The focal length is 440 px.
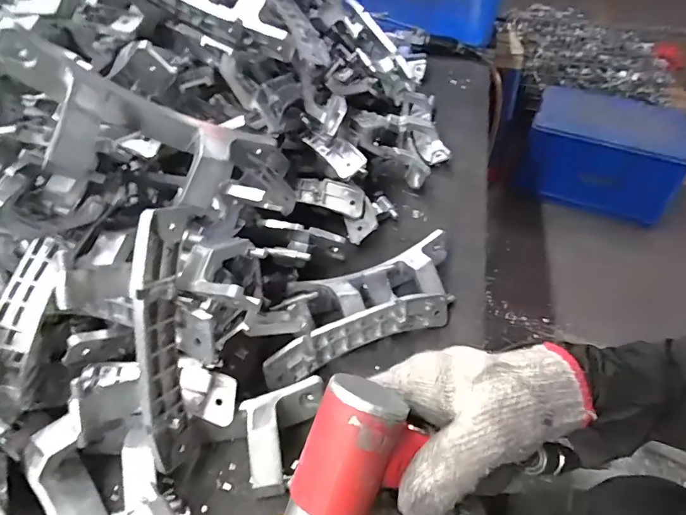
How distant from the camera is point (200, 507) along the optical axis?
10.55 inches

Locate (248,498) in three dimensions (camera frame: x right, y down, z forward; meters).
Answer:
(-0.058, 0.148, 0.272)

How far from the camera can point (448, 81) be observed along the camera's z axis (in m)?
0.71

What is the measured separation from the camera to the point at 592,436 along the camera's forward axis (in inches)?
11.06

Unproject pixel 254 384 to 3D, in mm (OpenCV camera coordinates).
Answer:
(-65, 93, 326)

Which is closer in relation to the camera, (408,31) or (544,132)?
(408,31)

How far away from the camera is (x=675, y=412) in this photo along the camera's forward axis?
0.26m

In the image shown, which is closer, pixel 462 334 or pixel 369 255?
pixel 462 334

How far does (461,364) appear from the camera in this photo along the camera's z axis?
260mm

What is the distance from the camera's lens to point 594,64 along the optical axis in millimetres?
2219

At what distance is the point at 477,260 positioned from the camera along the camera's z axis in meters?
0.44

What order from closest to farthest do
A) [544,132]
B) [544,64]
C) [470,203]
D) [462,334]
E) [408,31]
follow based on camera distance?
[462,334], [470,203], [408,31], [544,132], [544,64]

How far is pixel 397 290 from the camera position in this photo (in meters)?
0.40

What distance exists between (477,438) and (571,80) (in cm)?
242.8

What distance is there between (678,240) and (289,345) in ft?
6.10

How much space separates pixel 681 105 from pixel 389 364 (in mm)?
2536

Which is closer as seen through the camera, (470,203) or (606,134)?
(470,203)

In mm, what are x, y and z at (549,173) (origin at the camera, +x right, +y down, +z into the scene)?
(788, -322, 1693)

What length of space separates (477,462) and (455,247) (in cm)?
25.6

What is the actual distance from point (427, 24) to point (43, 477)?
3.322 feet

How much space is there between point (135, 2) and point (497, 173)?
1452 millimetres

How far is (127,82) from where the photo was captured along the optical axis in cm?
29.8

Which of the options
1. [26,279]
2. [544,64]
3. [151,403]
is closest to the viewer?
[151,403]
